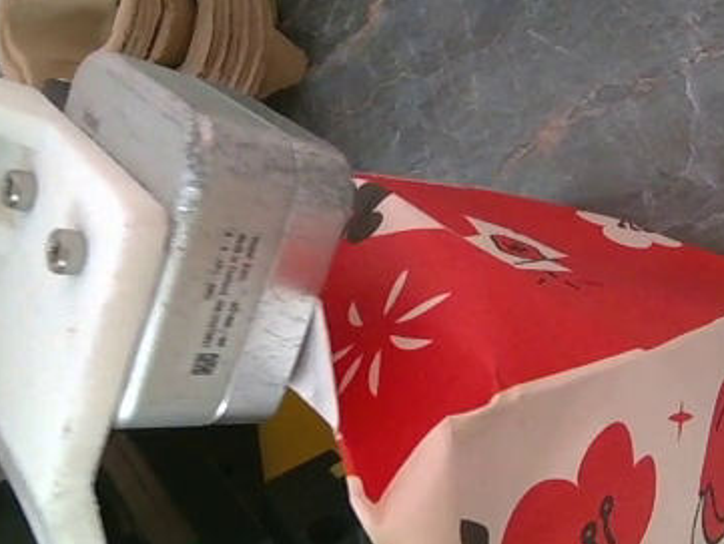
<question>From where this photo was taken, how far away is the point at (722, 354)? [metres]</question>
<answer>Close to 0.16 metres.</answer>
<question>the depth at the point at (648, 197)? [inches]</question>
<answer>It's about 12 inches away.</answer>
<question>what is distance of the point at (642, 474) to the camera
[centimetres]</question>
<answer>Somewhere near 13 centimetres.</answer>
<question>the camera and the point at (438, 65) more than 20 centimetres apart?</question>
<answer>Yes.</answer>
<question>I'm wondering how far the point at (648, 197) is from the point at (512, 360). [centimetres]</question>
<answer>I get 23 centimetres.</answer>
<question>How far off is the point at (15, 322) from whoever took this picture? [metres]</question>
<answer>0.11 metres from the camera.</answer>
